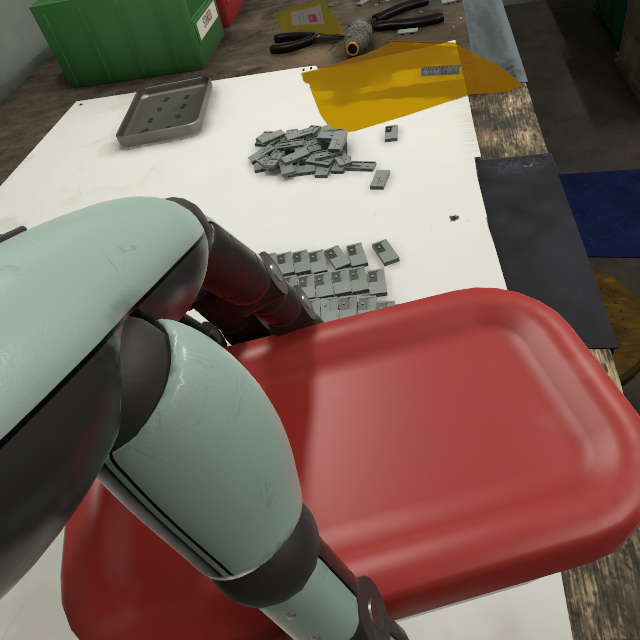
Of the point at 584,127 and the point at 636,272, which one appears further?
the point at 584,127

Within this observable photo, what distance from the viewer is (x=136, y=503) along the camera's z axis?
0.300ft

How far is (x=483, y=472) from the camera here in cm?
16.4

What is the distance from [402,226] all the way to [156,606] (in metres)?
0.411

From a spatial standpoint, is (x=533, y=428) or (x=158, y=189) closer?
(x=533, y=428)

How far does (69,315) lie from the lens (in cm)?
7.6

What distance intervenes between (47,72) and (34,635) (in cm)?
97.9

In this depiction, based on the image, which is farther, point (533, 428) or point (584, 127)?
point (584, 127)

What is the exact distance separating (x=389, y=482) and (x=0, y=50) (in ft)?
3.615

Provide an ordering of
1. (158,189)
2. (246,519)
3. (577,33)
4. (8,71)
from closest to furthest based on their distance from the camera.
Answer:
(246,519), (158,189), (8,71), (577,33)

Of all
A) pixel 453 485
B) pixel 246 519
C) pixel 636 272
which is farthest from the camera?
pixel 636 272

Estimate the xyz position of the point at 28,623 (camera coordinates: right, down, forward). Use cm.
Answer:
(-16.1, 16.8, 31.7)

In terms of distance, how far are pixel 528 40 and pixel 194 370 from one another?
2.891 metres

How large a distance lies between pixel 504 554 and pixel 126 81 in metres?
0.942

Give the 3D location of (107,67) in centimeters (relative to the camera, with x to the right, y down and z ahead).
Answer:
(-32.9, -39.1, 88.7)

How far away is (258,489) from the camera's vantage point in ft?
0.315

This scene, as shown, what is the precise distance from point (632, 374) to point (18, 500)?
81.0 centimetres

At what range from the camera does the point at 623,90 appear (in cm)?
207.7

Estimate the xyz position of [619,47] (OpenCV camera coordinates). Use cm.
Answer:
(119.9, -109.1, 229.5)

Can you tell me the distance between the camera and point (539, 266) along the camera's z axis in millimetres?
446

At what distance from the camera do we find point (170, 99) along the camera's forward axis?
80.3 centimetres

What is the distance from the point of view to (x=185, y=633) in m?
0.139

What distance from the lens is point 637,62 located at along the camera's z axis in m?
2.031
